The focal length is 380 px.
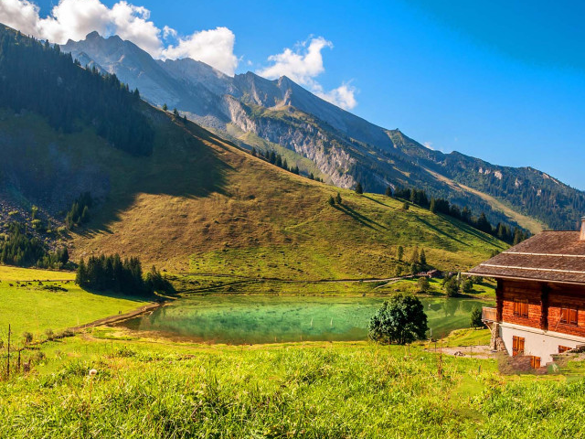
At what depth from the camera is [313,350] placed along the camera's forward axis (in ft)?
55.6

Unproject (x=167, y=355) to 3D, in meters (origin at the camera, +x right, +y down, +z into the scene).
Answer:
(-7.10, 7.71, 21.42)

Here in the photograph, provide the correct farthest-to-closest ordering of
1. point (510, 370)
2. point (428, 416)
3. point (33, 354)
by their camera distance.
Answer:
point (33, 354)
point (510, 370)
point (428, 416)

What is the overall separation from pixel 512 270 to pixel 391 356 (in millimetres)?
21256

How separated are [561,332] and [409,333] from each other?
64.5 ft

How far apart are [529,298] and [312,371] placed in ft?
90.3

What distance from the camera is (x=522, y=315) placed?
31994mm

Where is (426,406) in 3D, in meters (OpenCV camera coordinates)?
(3.22, 4.50, 9.23)

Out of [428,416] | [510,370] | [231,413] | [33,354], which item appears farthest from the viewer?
[33,354]

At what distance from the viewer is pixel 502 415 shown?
967 centimetres

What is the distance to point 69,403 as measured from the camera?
623cm

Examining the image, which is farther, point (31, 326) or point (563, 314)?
point (31, 326)

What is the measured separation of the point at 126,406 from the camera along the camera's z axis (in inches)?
251

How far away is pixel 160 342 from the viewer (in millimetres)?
55217

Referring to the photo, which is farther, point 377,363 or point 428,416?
point 377,363

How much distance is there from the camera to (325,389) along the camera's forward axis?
390 inches

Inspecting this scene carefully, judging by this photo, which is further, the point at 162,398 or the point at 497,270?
the point at 497,270

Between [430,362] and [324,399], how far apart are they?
10230 mm

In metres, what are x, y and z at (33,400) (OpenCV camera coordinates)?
(-4.90, 3.41, 7.08)

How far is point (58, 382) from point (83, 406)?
4.44 m

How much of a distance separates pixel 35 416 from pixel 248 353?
13.8m

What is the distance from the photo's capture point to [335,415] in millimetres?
6937

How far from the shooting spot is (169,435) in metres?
5.70
